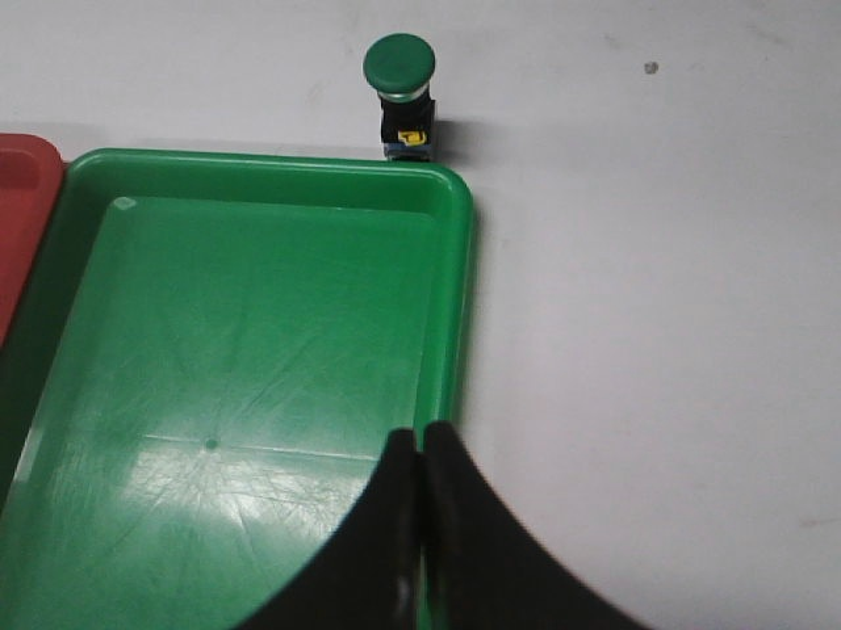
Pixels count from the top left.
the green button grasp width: 37 mm
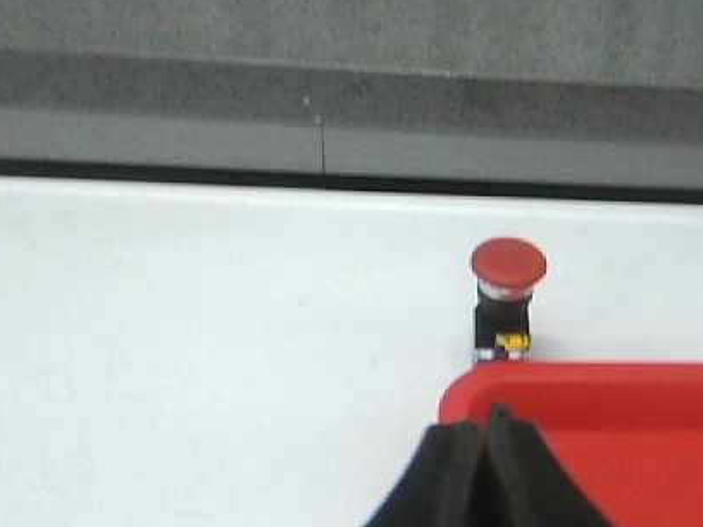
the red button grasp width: 37 mm
